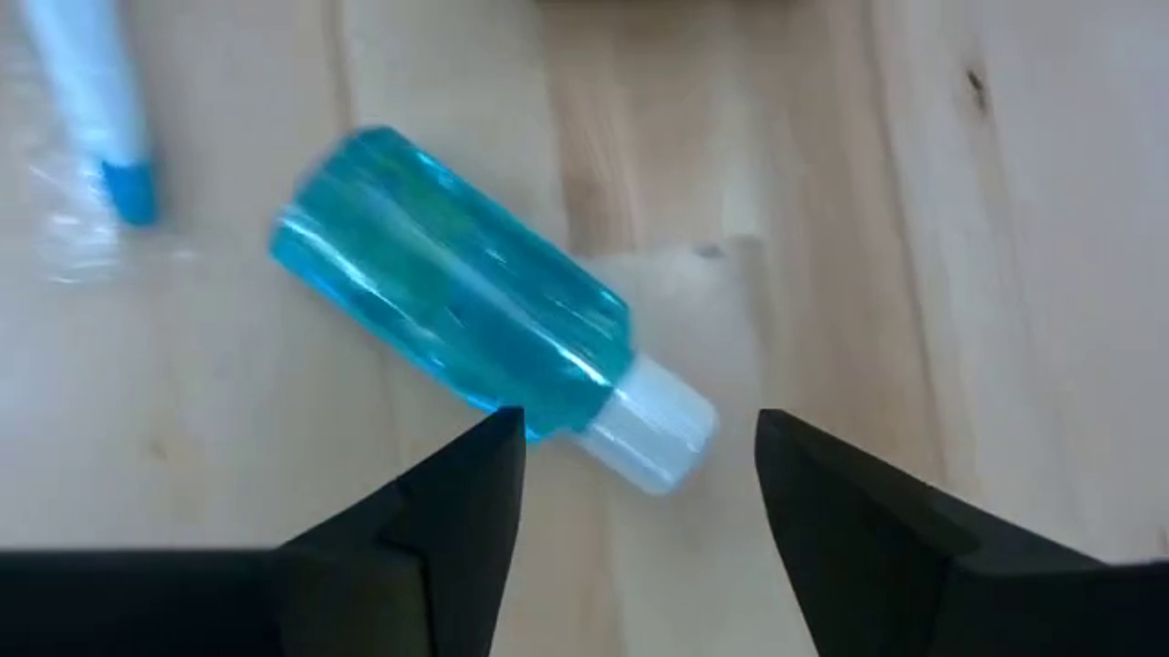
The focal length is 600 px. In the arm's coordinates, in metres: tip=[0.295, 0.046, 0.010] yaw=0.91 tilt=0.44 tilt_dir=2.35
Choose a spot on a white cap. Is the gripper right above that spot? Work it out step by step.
White cap: at (649, 426)
Spot straight below the gripper: (635, 427)
Error right in the image: about 0.004 m
Error up in the image: about 0.000 m
Image right, in the arm's axes = (cos(yaw), sin(yaw)) = (cos(0.91), sin(0.91)) = (0.614, 0.790)
Image up, in the arm's axes = (-sin(yaw), cos(yaw)) = (-0.790, 0.614)
Move = error right * image right + error up * image up = 0.004 * (0.614, 0.790) + 0.000 * (-0.790, 0.614) = (0.002, 0.003) m
Target = tip + move = (0.295, 0.046) + (0.002, 0.003) = (0.297, 0.049) m
Length of the move = sqrt(0.002^2 + 0.003^2) = 0.004 m
Lined up (within 0.02 m)? 0.004 < 0.02, so yes
